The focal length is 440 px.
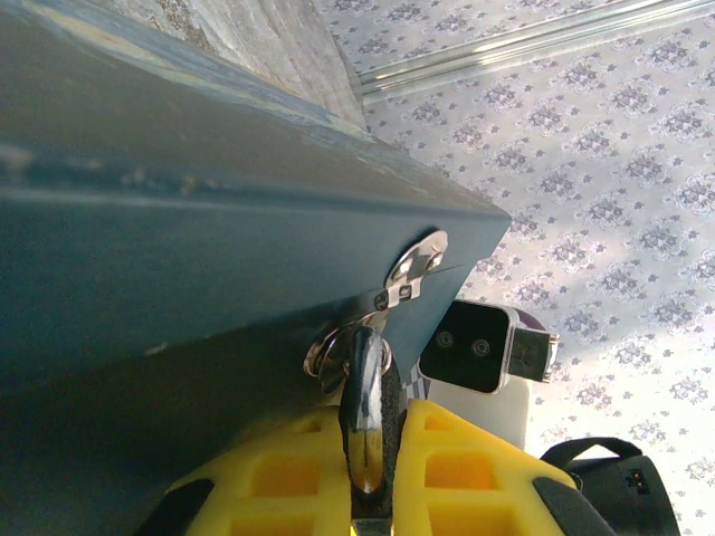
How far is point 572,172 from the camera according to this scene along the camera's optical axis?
718 millimetres

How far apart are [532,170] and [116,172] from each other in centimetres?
78.1

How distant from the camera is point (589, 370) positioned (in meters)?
0.687

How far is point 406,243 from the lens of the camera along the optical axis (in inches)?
3.20

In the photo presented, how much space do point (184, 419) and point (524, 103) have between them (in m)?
0.808

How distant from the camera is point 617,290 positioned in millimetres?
685

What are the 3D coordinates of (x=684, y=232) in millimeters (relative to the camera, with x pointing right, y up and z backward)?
(492, 55, -663)

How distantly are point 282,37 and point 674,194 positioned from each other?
2.040 feet

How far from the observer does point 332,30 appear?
671 millimetres

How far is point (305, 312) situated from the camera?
7.1cm

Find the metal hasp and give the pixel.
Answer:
(416, 267)

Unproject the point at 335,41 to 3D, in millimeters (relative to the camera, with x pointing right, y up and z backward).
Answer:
(-39, 329, -631)

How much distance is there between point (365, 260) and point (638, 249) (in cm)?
74.5

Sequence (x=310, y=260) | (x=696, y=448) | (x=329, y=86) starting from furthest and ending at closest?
(x=696, y=448) → (x=329, y=86) → (x=310, y=260)

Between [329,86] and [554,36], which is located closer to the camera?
[329,86]

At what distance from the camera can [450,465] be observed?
0.069 m

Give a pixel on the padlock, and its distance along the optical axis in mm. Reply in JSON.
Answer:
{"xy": [363, 391], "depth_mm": 68}

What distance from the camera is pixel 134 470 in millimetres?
62

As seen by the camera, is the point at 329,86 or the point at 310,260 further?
the point at 329,86
